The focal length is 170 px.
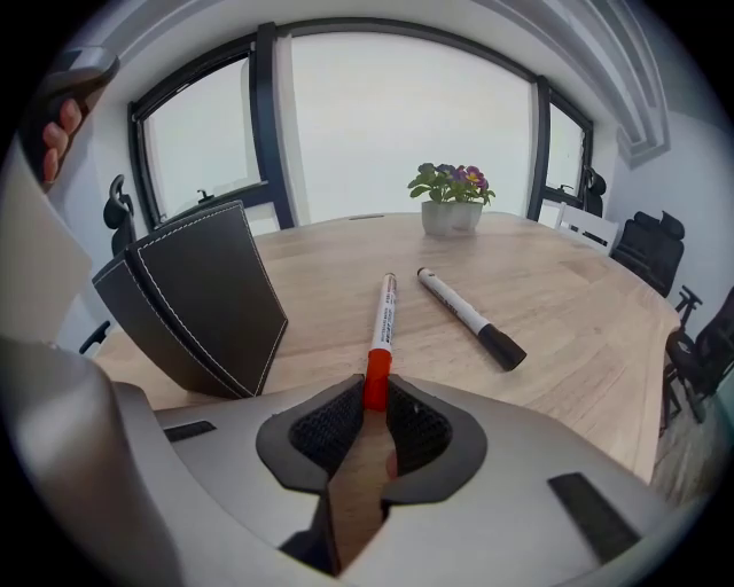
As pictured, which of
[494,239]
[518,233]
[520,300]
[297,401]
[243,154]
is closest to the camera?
[297,401]

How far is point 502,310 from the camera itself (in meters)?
0.155

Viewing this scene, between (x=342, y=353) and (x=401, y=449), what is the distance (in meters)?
0.079

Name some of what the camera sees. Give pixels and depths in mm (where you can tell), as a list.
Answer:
- pen holder (200, 303)
- red-capped marker (383, 315): 144 mm
- table (572, 310)

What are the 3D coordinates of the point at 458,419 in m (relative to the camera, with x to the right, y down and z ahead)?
(0.033, 0.051, 0.056)

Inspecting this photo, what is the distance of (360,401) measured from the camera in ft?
0.320

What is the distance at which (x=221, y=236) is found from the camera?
0.080m

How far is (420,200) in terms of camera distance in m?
0.897

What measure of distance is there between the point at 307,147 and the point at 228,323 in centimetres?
94.6

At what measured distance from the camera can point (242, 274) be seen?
0.326 ft

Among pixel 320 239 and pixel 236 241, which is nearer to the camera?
pixel 236 241

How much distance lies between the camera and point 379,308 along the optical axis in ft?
0.500

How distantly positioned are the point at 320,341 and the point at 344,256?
7.02 inches

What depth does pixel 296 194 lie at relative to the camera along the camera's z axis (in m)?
0.768

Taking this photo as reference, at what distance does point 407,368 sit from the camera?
11.6 centimetres

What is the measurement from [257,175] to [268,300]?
93.8cm

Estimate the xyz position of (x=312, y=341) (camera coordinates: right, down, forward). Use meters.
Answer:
(-0.055, 0.043, 0.142)

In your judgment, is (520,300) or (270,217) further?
(270,217)
